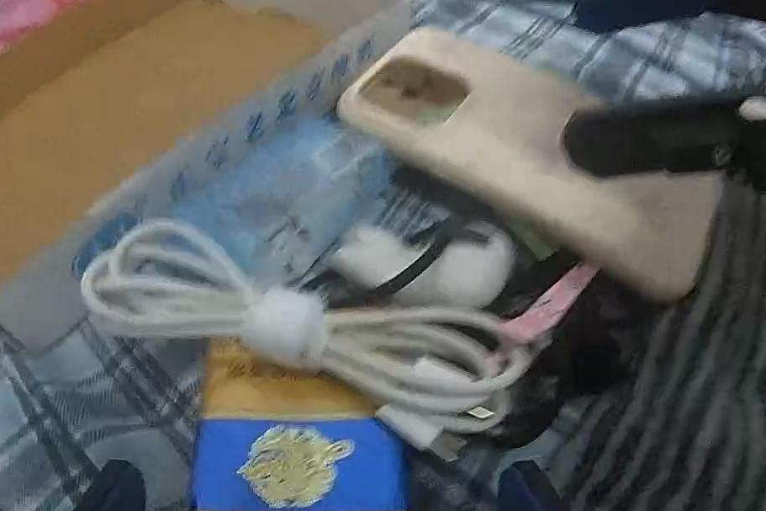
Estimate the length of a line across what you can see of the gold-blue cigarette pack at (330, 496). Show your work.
Actual size ≈ 5.1 cm
Edge pixels: (191, 480), (407, 505)
Size in pixels = sqrt((407 - 191)^2 + (505 - 480)^2) = 217 px
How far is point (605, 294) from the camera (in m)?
0.147
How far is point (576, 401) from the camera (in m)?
0.141
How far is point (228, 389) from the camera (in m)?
0.130
